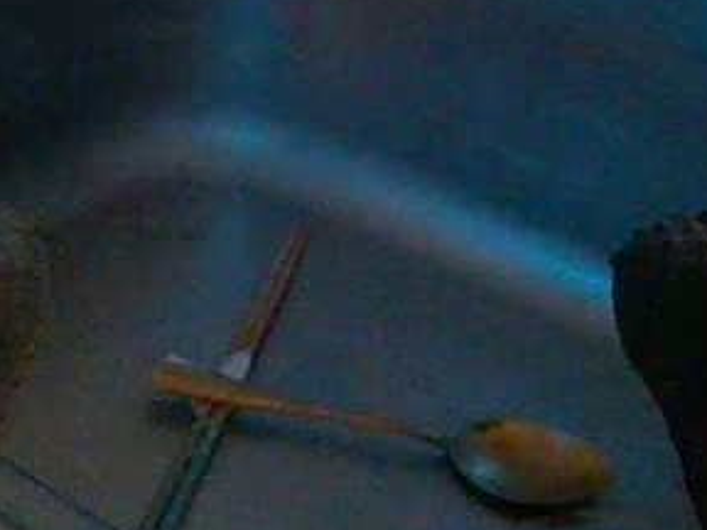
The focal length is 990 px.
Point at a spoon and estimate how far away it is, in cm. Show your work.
Location: (524, 462)
Edges: (155, 372), (608, 485)
Size in the image = sqrt((608 - 155)^2 + (485 - 372)^2) = 467 px
True size ≈ 18.7 cm
Depth = focal length * true size / size in the image = 990 * 18.7 / 467 = 39.6 cm
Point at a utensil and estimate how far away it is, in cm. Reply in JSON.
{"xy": [168, 511], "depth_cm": 37.2}
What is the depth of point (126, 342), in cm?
44.2
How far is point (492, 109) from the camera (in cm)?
46.4
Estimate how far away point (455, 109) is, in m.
0.47
